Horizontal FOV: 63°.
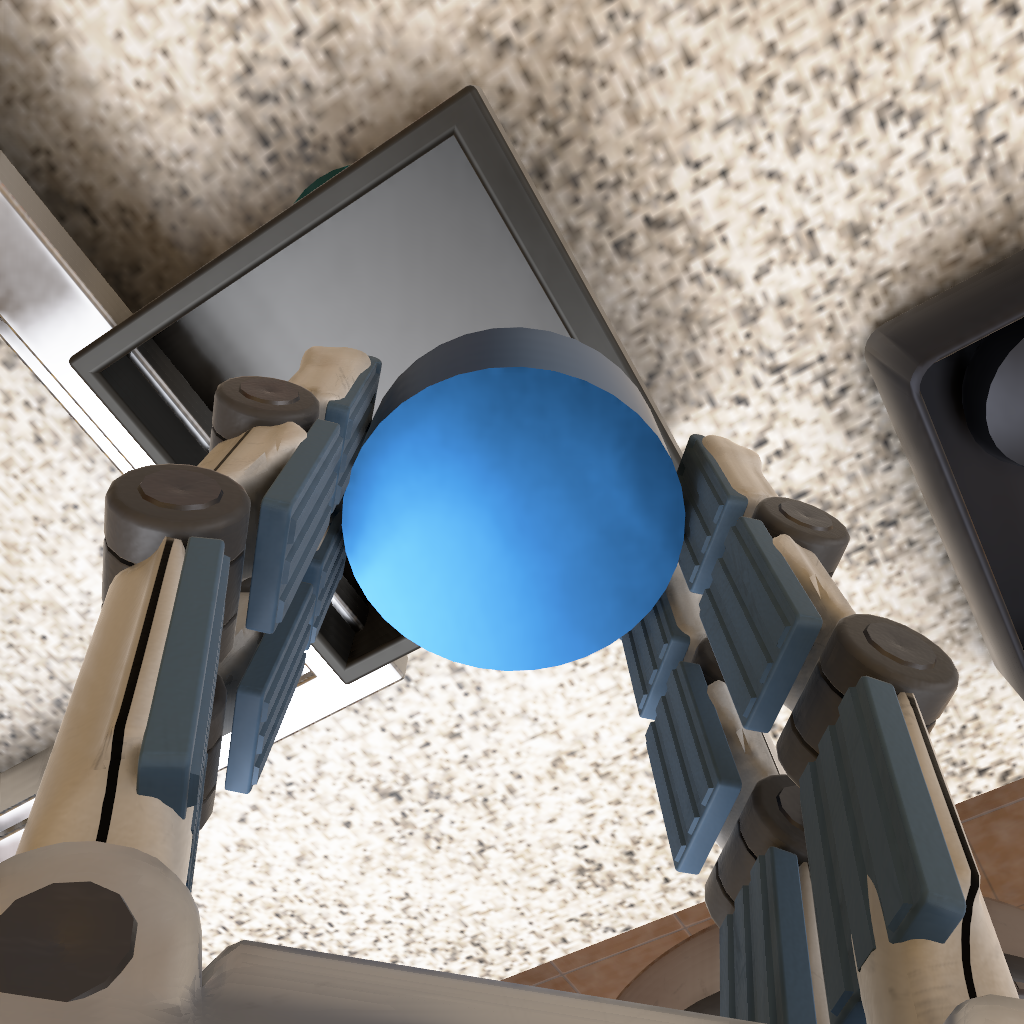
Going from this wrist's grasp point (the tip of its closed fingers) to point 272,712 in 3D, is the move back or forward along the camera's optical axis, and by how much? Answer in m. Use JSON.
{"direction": "back", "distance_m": 0.031}

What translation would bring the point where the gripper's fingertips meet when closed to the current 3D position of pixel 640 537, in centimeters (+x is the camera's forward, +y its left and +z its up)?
(-0.1, -2.3, 0.3)

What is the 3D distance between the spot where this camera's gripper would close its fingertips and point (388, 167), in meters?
0.13

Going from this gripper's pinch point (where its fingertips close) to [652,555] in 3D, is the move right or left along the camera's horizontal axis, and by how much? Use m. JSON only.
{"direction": "right", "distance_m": 0.026}

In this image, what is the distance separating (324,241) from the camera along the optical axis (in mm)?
271

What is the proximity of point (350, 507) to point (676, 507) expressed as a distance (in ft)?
0.18

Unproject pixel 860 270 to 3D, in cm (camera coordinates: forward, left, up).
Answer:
(29.8, -12.4, 8.6)

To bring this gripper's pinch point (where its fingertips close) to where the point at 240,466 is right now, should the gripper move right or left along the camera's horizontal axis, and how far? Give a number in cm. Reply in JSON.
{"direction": "left", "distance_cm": 3.3}

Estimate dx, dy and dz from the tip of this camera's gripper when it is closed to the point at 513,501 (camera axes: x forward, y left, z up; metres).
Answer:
(-0.004, -0.001, 0.009)

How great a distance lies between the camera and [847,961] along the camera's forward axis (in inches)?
3.01

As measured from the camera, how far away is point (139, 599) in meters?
0.08

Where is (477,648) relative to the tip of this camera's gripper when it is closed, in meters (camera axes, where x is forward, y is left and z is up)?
(0.010, 0.006, -0.018)

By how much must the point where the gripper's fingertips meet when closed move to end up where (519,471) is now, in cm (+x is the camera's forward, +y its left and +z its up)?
(-0.7, -0.2, 1.4)

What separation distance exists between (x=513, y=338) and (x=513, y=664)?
0.200 feet

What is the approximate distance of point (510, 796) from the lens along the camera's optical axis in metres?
0.41

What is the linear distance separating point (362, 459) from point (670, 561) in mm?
57

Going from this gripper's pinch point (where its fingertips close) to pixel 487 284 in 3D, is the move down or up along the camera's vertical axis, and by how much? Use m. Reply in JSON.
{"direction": "up", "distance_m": 0.082}

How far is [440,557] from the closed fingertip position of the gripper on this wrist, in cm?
1.2

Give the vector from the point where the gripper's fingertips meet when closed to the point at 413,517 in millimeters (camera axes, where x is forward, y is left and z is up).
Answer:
(-3, 17, 6)

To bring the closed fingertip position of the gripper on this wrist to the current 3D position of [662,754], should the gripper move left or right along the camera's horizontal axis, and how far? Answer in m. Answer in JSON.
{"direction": "right", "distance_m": 0.026}
